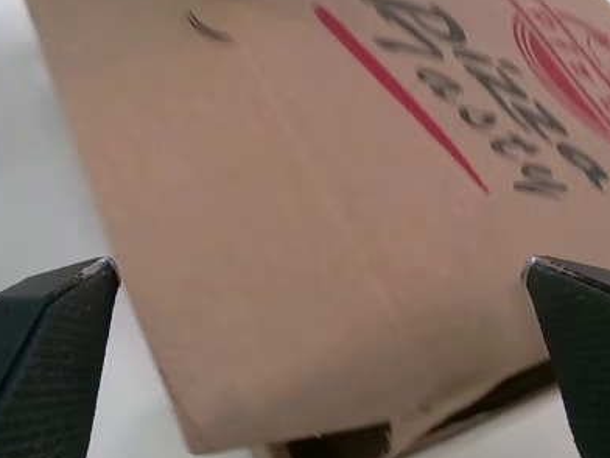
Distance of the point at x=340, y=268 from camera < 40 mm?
No.
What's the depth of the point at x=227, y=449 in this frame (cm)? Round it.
About 8 cm.
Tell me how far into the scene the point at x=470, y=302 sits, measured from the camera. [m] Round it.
It's roughly 0.11 m from the lens.
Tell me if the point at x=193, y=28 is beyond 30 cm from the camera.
No.
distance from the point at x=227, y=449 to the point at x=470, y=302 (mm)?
It's about 49 mm.
